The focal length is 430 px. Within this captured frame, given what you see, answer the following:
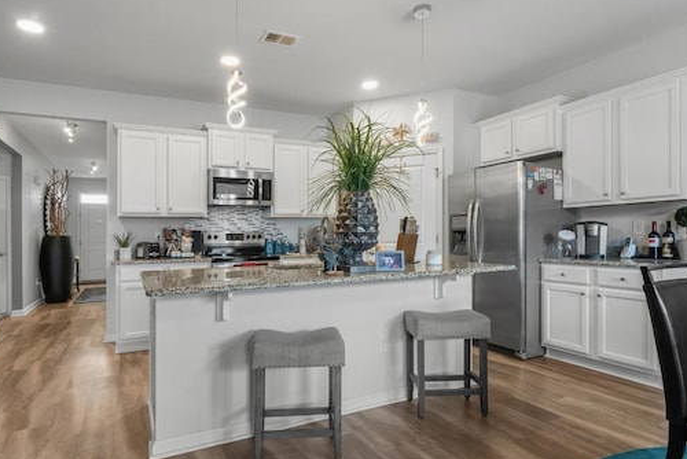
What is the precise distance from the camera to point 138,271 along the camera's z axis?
4.03 m

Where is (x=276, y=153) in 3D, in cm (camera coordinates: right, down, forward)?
(-80, -90, 506)

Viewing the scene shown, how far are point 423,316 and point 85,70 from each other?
12.4 feet

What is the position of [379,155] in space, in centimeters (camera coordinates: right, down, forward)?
(21, -44, 262)

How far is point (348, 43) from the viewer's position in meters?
3.61

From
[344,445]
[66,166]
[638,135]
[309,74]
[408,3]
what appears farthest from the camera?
[66,166]

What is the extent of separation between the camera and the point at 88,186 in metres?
9.46

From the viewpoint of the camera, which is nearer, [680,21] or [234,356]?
[234,356]

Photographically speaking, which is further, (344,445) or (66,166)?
(66,166)

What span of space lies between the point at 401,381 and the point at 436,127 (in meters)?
3.08

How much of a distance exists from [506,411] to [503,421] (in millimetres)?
162

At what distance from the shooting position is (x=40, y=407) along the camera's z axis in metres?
2.66

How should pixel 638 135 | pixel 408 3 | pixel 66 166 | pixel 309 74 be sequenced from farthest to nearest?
pixel 66 166 → pixel 309 74 → pixel 638 135 → pixel 408 3

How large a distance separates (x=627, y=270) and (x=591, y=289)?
1.08 feet

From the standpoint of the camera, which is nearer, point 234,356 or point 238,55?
point 234,356

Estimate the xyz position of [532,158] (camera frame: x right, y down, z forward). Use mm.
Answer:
(1926, -723, 4585)

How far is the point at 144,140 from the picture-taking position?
4.35 meters

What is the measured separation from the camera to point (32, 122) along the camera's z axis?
5.17m

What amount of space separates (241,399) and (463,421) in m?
1.33

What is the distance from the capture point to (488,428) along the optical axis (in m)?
2.51

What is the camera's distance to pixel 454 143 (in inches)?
194

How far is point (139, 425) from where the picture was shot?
2447 mm

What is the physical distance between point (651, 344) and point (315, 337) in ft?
8.68
